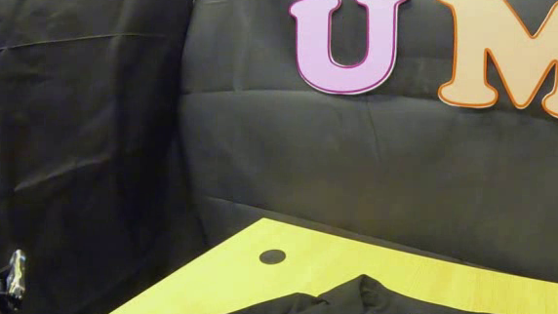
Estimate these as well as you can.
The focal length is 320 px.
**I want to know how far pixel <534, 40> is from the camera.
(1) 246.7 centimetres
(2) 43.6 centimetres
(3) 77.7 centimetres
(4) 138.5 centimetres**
2

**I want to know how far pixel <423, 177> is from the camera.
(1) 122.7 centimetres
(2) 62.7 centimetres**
2

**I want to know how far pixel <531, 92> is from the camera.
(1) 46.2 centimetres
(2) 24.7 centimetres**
1

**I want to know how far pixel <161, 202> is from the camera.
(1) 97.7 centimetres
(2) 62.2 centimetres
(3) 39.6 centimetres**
1

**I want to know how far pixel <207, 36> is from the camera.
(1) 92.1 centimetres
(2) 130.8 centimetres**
1

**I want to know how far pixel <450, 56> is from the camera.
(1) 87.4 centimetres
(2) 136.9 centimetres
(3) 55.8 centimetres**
3

